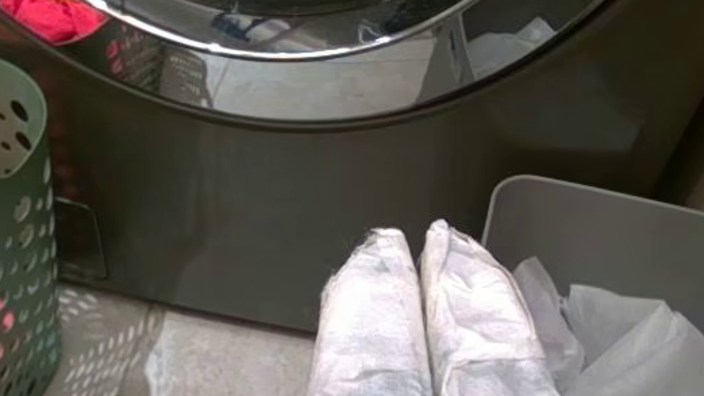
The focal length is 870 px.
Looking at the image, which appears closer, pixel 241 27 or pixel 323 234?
pixel 241 27

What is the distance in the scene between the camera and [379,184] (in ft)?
2.306

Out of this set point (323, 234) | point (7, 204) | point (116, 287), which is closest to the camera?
point (7, 204)

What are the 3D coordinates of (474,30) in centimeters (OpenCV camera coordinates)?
(7.8, -10.6, 57.5)

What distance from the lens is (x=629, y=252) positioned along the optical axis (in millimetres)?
669

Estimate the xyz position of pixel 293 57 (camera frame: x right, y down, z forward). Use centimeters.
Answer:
(-3.9, -9.3, 60.1)

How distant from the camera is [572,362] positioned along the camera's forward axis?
2.130 ft

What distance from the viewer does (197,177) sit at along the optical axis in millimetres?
724

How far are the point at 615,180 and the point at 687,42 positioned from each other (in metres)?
0.130

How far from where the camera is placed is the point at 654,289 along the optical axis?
27.12 inches

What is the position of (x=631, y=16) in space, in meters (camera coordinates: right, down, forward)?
(0.176, -0.113, 0.568)

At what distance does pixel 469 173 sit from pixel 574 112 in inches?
3.70

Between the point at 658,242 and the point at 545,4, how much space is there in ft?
0.701

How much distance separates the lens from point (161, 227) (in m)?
0.782

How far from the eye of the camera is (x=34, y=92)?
2.155ft

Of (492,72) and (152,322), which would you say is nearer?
(492,72)

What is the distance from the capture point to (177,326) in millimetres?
879

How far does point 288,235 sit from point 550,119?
25.0 cm

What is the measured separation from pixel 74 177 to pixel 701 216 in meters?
0.506

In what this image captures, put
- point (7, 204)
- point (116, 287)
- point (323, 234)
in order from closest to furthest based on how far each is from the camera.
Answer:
point (7, 204), point (323, 234), point (116, 287)

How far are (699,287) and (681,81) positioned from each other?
0.172 m

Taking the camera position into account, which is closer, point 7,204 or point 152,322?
point 7,204

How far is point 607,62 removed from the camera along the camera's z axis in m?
0.595
